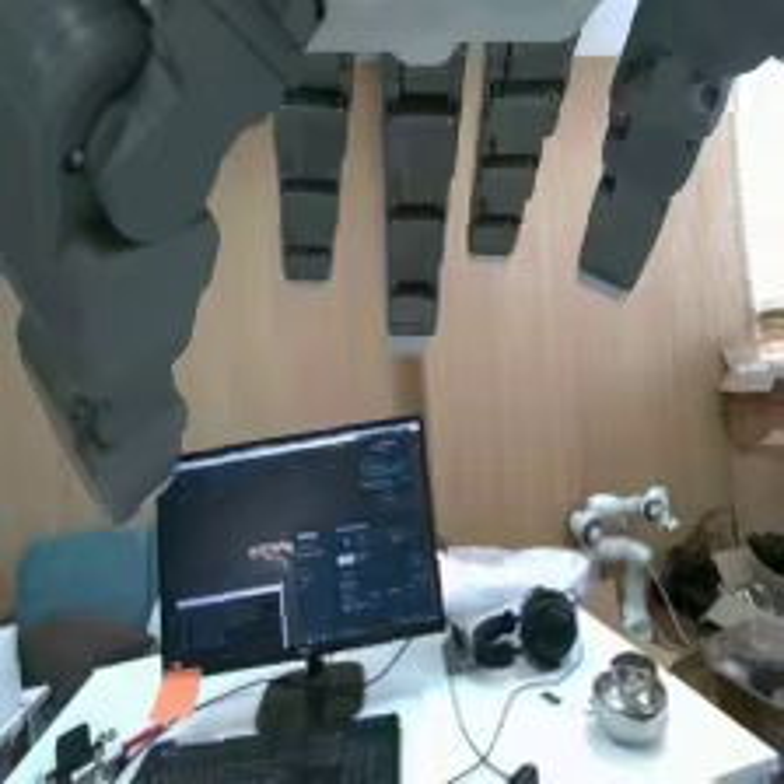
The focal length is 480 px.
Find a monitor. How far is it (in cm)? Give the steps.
Pixel: (313, 544)
Endpoints: (164, 571), (432, 542)
Size in pixels = √((432 - 164)² + (571 - 542)²) = 270 px
True size ≈ 53.3 cm
Distance from the camera = focal length · true size / size in pixels = 480 · 53.3 / 270 = 94.8 cm
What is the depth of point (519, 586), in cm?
107.4
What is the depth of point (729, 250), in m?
3.084
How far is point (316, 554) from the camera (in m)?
0.956
